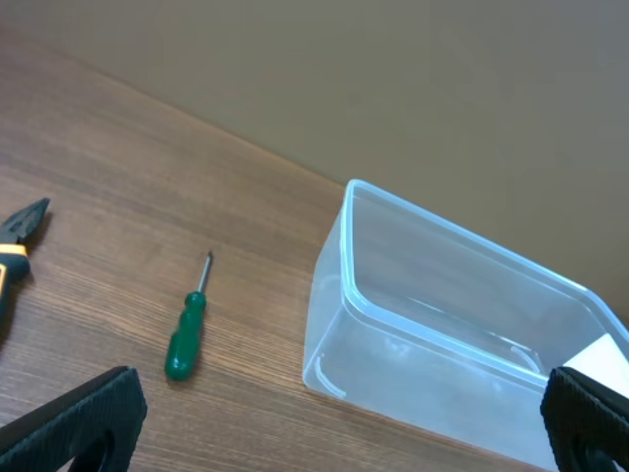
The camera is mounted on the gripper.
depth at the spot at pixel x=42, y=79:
49.5 cm
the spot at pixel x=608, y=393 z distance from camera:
7.3 cm
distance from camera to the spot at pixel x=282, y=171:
57.5 cm
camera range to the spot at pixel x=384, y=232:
39.5 cm
